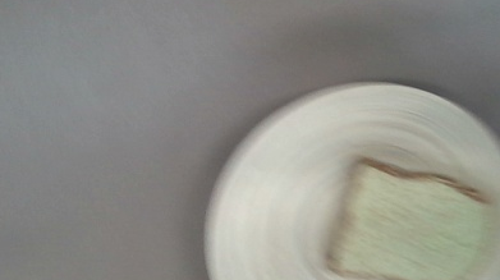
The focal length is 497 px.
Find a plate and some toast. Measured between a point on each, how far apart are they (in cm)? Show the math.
Plate: at (272, 271), depth ≈ 48.1 cm
Toast: at (412, 242), depth ≈ 47.5 cm
Offset across the image ≈ 13.8 cm
Depth offset = 48.1 - 47.5 = 0.6 cm
Total distance = sqrt(offset across the image^2 + depth offset^2) = sqrt(13.8^2 + 0.6^2) = 13.8 cm
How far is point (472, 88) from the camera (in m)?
0.489
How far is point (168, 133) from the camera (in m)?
0.464
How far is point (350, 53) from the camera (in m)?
0.468
